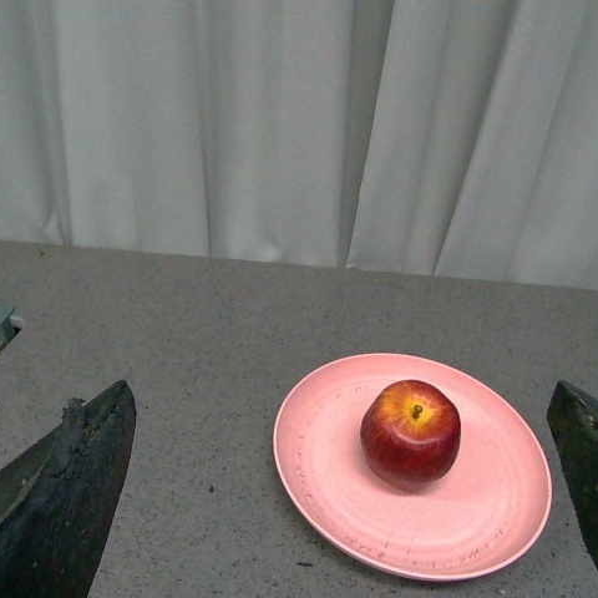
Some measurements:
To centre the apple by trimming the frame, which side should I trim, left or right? left
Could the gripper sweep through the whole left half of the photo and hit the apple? no
